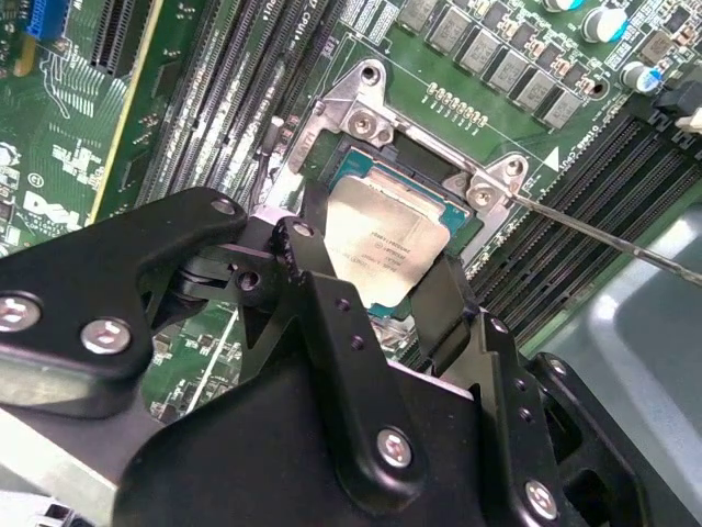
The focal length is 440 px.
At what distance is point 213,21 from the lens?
12.3 centimetres

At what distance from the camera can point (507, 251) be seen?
0.529ft

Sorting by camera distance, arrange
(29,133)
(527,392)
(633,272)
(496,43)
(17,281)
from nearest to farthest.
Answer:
1. (17,281)
2. (527,392)
3. (496,43)
4. (29,133)
5. (633,272)

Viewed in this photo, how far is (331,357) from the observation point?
7.4cm

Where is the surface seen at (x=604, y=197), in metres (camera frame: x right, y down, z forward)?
(0.088, -0.022, 0.148)

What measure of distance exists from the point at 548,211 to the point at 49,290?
0.405 ft

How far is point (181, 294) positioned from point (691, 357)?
0.150 metres

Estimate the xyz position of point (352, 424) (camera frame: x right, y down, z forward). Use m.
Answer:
(0.000, 0.024, 0.064)

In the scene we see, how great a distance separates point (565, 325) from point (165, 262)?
15.9cm

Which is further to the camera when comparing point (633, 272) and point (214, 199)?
point (633, 272)

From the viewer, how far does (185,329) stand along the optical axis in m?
0.185

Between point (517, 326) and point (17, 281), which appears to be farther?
point (517, 326)

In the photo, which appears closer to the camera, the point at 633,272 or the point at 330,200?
the point at 330,200

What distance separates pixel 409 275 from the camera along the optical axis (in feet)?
0.516

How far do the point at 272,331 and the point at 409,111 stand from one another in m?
0.081

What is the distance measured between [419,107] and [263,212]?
58 millimetres

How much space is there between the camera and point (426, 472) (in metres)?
0.063

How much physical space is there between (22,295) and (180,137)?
0.298 ft

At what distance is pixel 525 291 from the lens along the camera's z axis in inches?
6.65

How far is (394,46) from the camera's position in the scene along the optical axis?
0.127 metres

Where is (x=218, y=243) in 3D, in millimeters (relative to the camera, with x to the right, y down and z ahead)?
(-31, -4, 102)

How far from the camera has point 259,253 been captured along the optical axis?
108 mm

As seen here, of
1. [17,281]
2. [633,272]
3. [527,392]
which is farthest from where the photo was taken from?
[633,272]
